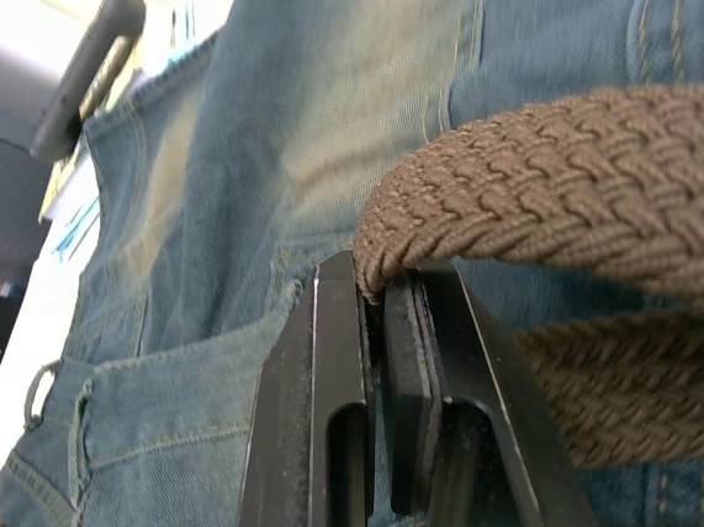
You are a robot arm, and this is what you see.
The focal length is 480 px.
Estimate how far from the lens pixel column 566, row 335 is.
86 millimeters from the camera.
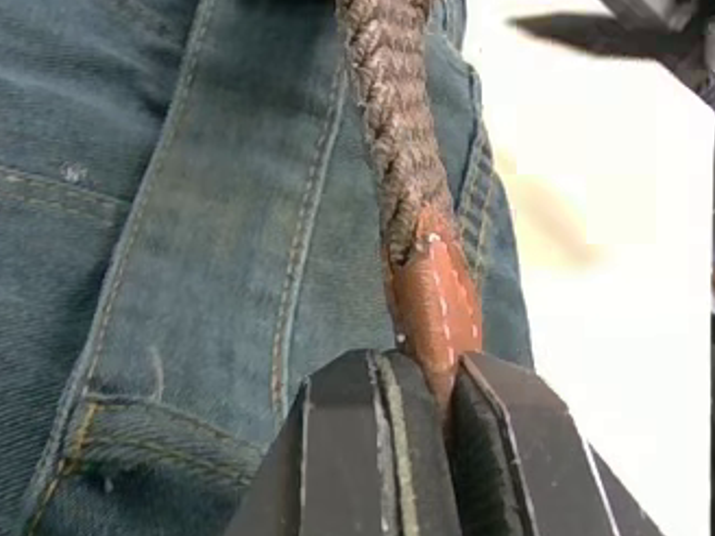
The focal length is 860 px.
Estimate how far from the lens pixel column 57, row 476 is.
134 millimeters from the camera.
